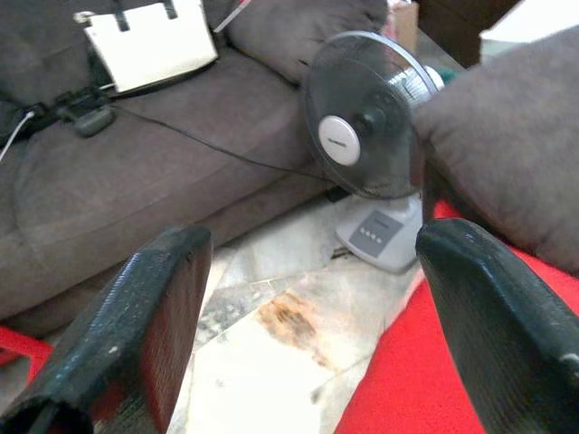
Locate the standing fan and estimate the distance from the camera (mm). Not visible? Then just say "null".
[366, 154], 667 mm
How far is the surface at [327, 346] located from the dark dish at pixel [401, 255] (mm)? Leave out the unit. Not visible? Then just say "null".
null
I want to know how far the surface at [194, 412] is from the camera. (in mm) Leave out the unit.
788
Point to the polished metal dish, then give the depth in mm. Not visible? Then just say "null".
null
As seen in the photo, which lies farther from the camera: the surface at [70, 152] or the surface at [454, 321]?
surface at [70, 152]
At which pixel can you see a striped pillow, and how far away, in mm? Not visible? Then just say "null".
null
